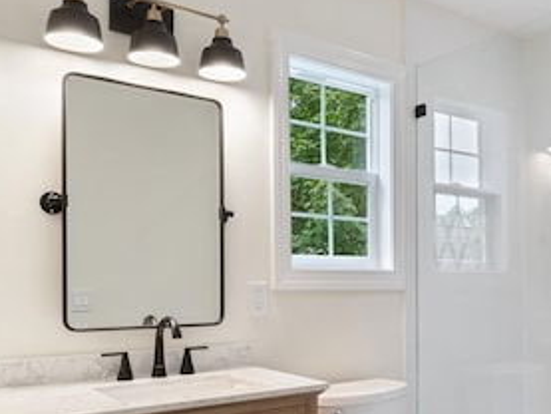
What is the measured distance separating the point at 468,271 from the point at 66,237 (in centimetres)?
188

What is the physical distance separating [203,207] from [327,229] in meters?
0.62

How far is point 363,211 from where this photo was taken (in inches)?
109

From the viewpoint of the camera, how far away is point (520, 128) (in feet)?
10.2

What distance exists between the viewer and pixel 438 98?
2966mm

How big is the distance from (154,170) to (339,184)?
87cm

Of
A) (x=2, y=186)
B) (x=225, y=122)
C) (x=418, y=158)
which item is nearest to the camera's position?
(x=2, y=186)

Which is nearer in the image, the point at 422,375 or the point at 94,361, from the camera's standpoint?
the point at 94,361

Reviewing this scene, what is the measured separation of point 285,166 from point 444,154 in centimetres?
94

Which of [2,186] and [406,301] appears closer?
[2,186]

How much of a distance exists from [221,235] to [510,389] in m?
1.77

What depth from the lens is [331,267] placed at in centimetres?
259

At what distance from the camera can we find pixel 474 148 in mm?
3042

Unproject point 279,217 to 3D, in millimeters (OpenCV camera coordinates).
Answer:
(24, 51, 2424)

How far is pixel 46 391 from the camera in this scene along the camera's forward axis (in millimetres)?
1802

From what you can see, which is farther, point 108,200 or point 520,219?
point 520,219

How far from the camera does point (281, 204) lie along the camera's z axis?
2.43 m

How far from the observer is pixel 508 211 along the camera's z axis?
3.00 m

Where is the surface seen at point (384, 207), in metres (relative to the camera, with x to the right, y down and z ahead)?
(0.51, 0.01, 2.75)

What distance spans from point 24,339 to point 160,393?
45 centimetres

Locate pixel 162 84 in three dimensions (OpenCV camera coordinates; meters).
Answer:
(-0.39, -0.42, 2.27)

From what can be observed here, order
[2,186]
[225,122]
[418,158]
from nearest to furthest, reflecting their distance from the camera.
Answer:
[2,186] → [225,122] → [418,158]

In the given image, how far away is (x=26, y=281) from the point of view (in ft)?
6.38
